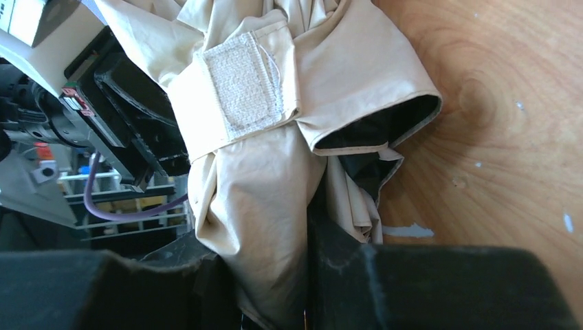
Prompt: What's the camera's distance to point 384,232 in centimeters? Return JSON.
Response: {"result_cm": 12.7}

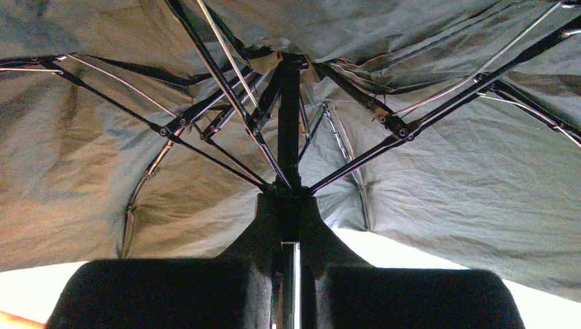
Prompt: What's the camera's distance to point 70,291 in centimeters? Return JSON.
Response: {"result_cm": 3.2}

